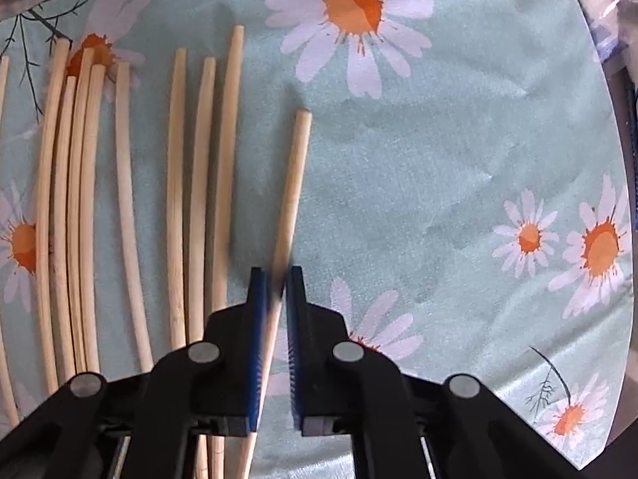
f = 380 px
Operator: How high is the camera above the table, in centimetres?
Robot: 12.6
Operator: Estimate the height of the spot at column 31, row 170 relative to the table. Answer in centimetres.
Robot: 0.0
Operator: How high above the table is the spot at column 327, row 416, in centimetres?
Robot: 6.6
